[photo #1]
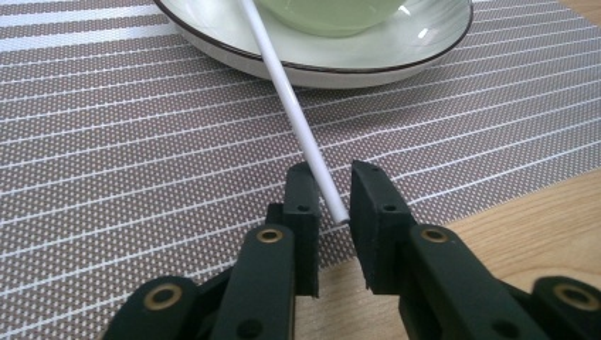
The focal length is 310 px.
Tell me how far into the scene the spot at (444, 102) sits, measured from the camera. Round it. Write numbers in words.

Seventeen centimetres

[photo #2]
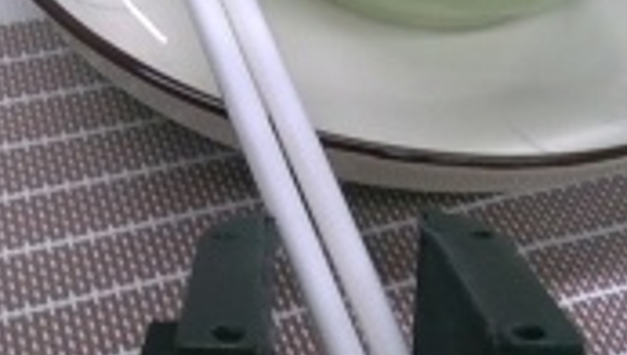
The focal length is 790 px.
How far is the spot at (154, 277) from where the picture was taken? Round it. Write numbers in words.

Fourteen centimetres

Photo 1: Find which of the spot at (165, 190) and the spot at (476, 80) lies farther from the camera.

The spot at (476, 80)

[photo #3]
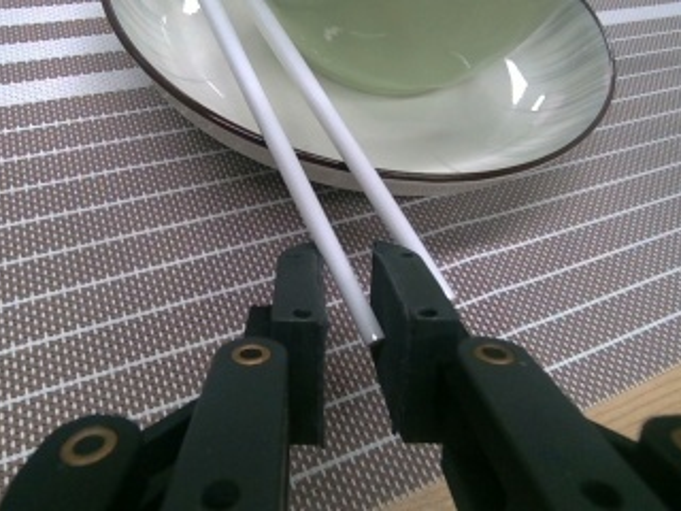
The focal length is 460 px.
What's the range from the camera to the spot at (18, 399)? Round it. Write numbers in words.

Ten centimetres

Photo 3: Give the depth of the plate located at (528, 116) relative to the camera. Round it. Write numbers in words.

Seventeen centimetres

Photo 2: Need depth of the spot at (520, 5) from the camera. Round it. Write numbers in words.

Seventeen centimetres

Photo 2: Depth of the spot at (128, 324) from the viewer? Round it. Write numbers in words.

Thirteen centimetres

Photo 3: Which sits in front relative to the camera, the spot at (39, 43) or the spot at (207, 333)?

The spot at (207, 333)

